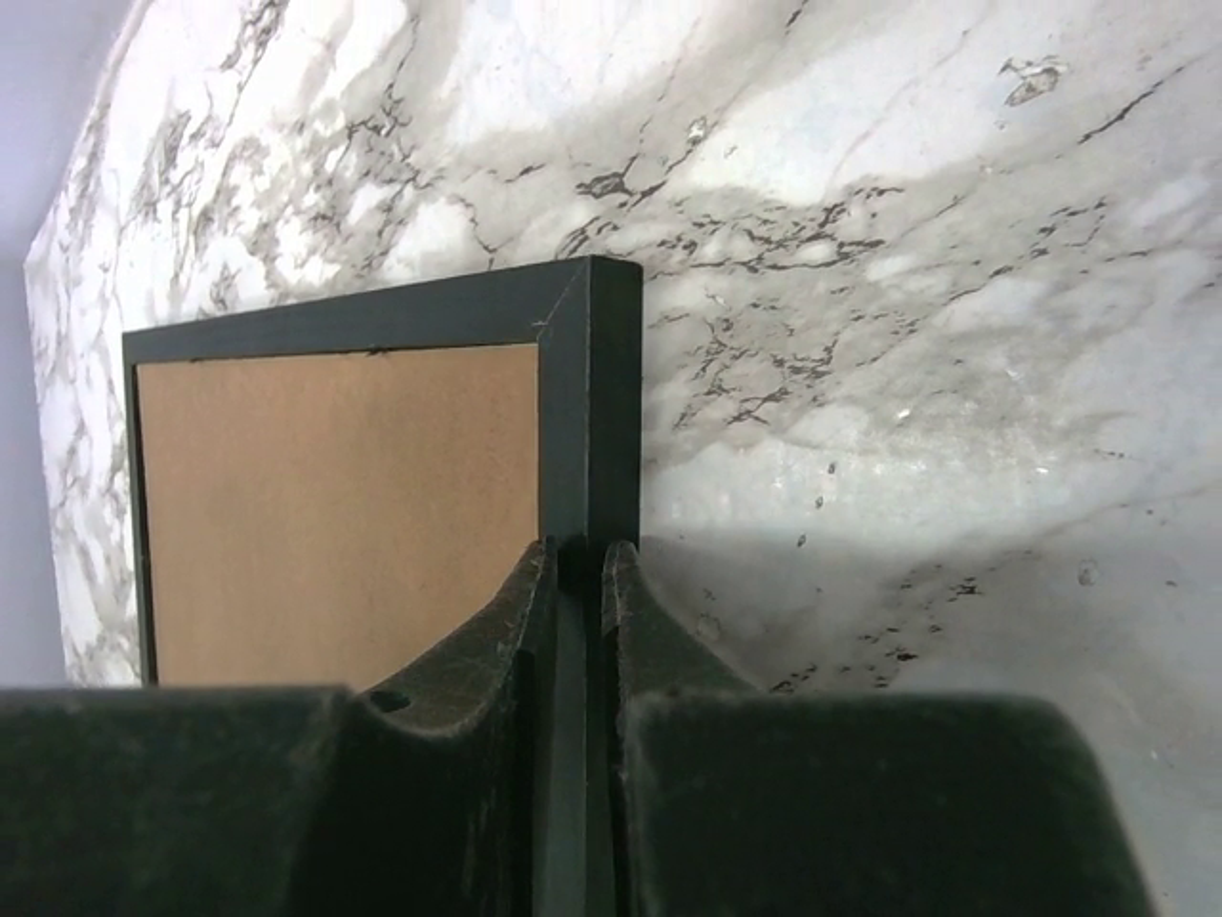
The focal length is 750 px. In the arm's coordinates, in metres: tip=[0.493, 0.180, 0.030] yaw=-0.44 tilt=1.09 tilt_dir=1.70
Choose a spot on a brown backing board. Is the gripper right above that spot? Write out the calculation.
Brown backing board: pixel (340, 501)
Spot straight below the gripper: (587, 562)
Offset right in the picture ~ -0.117 m
Offset up in the picture ~ 0.007 m
Picture right, in the arm's axes = (cos(yaw), sin(yaw)) = (cos(-0.44), sin(-0.44)) = (0.905, -0.426)
Picture up, in the arm's axes = (-sin(yaw), cos(yaw)) = (0.426, 0.905)
Move = offset right * picture right + offset up * picture up = -0.117 * (0.905, -0.426) + 0.007 * (0.426, 0.905) = (-0.103, 0.056) m
Target = tip + move = (0.493, 0.180) + (-0.103, 0.056) = (0.390, 0.236) m
Length of the move = sqrt((-0.103)**2 + 0.056**2) = 0.117 m
Lined up (within 0.02 m)? 0.117 >= 0.02, so no
